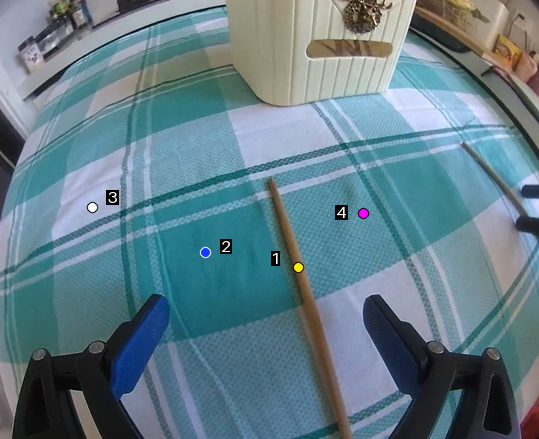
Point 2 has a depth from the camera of 13.9 cm.
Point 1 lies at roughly 13.4 cm from the camera.
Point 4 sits 15.1 cm from the camera.
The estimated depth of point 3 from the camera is 15.4 cm.
